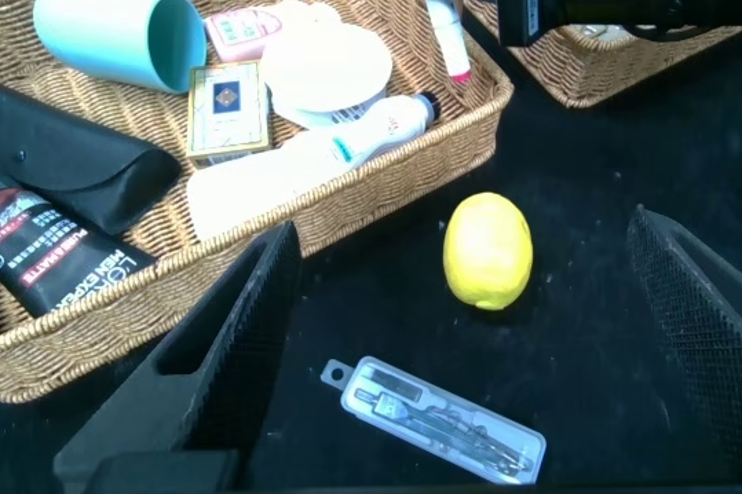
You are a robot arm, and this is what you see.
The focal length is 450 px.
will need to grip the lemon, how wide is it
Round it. ~6 cm
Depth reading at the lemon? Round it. ~28 cm
